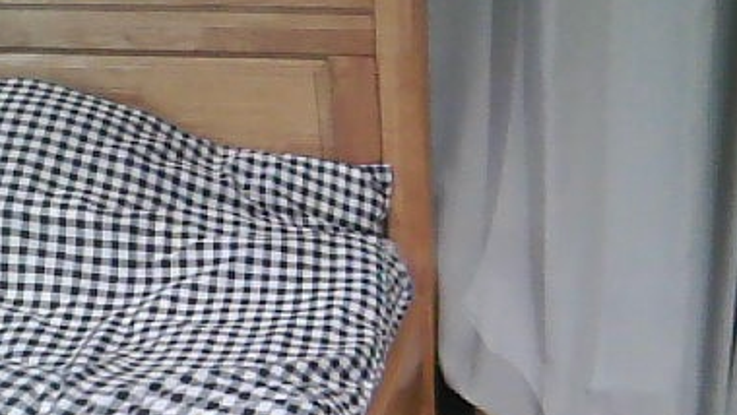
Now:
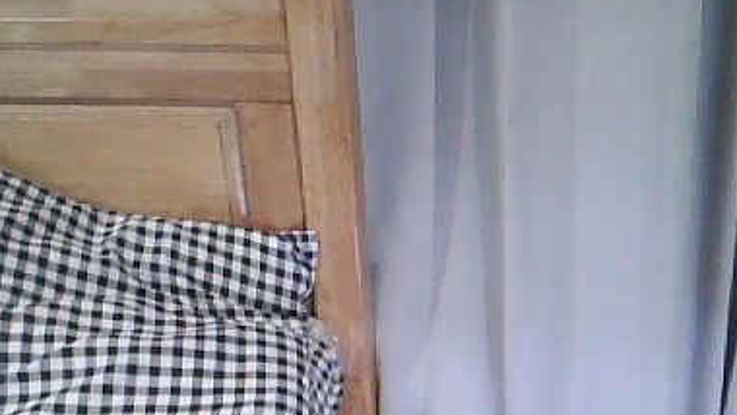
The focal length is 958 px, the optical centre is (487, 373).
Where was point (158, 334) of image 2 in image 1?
[267, 236]
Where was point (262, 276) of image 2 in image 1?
[346, 200]
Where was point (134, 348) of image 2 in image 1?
[250, 245]
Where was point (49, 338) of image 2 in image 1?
[185, 235]
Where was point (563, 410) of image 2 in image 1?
[593, 327]
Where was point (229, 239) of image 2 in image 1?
[320, 169]
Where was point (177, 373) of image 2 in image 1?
[283, 265]
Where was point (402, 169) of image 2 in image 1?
[462, 117]
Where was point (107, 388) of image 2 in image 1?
[231, 274]
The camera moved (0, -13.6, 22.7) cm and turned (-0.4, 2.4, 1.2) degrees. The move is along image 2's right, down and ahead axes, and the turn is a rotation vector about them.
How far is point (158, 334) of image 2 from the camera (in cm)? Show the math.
Same point in image 1: (267, 236)
Lens distortion: small
Corrected for the turn = (267, 236) rotated by (0.4, -2.4, -1.2) degrees = (221, 233)
Shift in y = 233 - 334 = -101 px
Pixels from centre = 233 - 373 = -140 px
Depth = (focal length * move down - pixels from centre * move ahead) / shift = (958 * (-13.6) - (-140) * 22.7) / (-101) = (-13028.8 - (-3178)) / (-101) = -9850.8 / (-101) = 97.5 cm
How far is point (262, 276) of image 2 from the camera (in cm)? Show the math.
Same point in image 1: (346, 200)
Lens distortion: small
Corrected for the turn = (346, 200) rotated by (0.4, -2.4, -1.2) degrees = (301, 195)
Shift in y = 195 - 276 = -81 px
Pixels from centre = 195 - 373 = -178 px
Depth = (focal length * move down - pixels from centre * move ahead) / shift = (958 * (-13.6) - (-178) * 22.7) / (-81) = (-13028.8 - (-4040.6)) / (-81) = -8988.2 / (-81) = 111.0 cm
